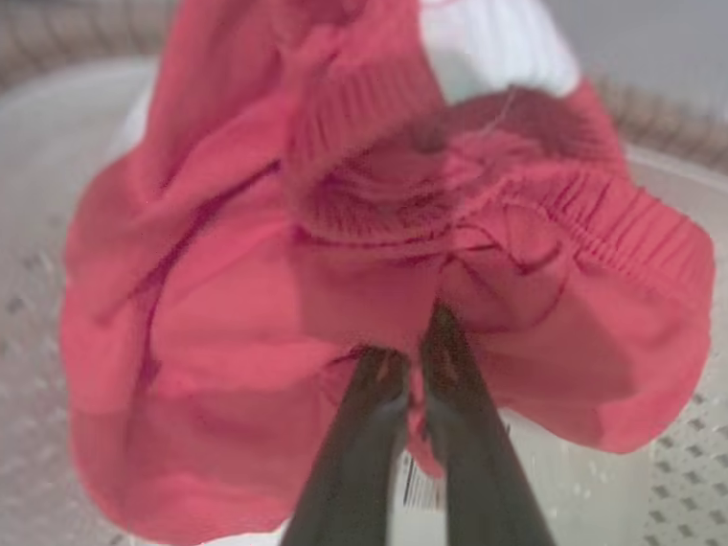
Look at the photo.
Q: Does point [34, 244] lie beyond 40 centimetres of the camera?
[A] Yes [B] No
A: B
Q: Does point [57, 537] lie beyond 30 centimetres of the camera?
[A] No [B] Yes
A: A
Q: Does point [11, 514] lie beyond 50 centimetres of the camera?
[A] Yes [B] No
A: B
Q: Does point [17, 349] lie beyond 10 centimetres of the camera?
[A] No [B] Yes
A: B
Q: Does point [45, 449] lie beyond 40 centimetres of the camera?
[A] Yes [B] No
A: B
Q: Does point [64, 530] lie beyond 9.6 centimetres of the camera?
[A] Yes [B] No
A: A
